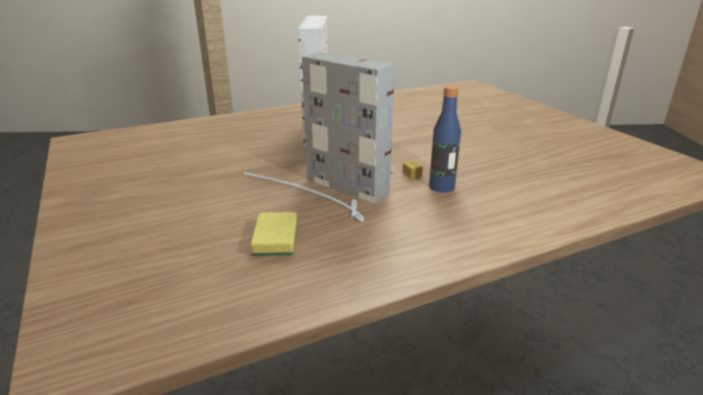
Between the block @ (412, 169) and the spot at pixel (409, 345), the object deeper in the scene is the spot at pixel (409, 345).
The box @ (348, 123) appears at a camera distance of 1011 millimetres.
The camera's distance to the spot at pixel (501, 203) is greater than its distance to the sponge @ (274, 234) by 160 millimetres.
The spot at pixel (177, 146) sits 1344 millimetres from the camera.
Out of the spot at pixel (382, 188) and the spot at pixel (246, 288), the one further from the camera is the spot at pixel (382, 188).
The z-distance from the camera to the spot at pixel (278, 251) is 873 millimetres.
